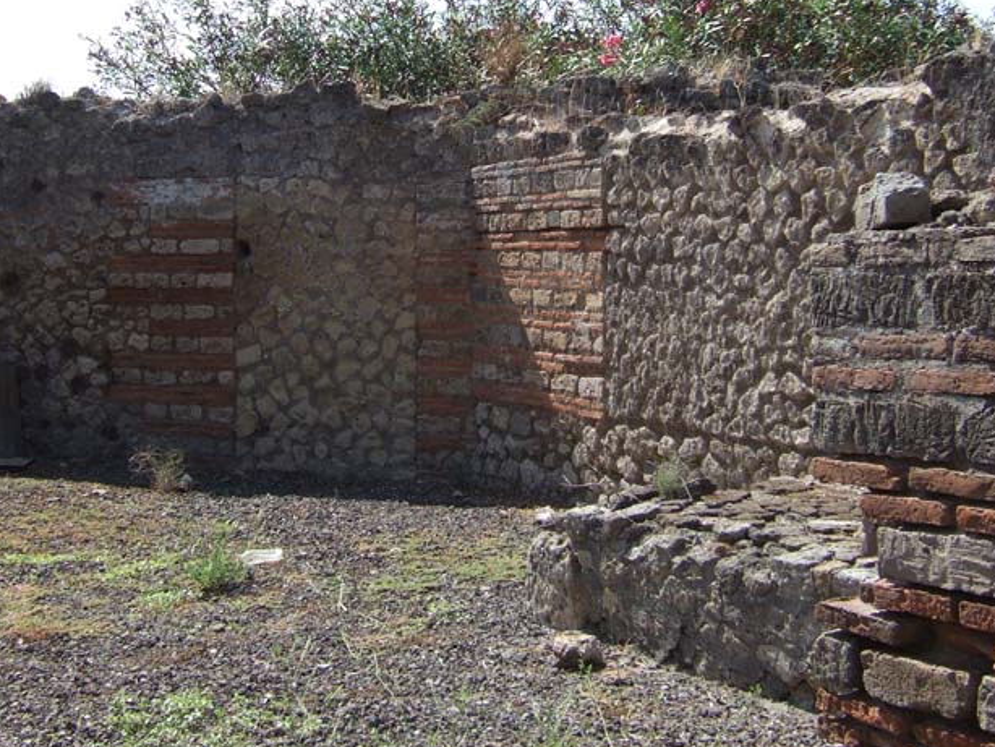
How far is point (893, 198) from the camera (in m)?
3.627
